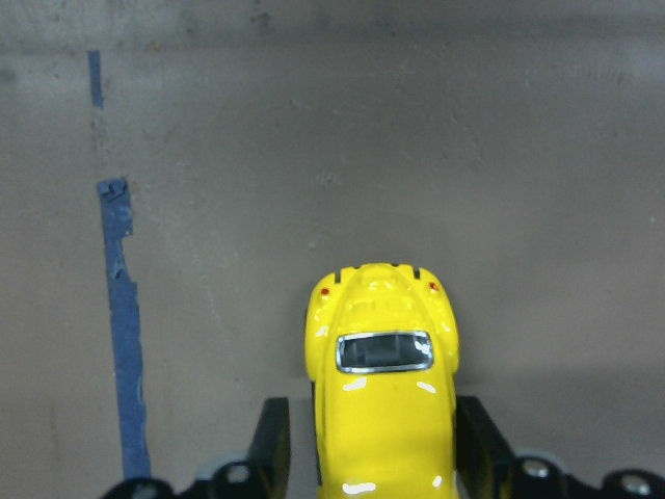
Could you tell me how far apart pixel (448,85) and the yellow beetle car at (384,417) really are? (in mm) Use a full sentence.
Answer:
A straight line from pixel (448,85) to the yellow beetle car at (384,417) would be 102 mm long.
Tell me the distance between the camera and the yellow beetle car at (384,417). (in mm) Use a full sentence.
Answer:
The yellow beetle car at (384,417) sits 127 mm from the camera.
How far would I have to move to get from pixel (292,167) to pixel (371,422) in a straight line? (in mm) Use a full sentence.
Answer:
Measured point to point, pixel (292,167) and pixel (371,422) are 82 mm apart.
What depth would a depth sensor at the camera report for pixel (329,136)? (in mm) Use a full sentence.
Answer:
Pixel (329,136) is at a depth of 156 mm.
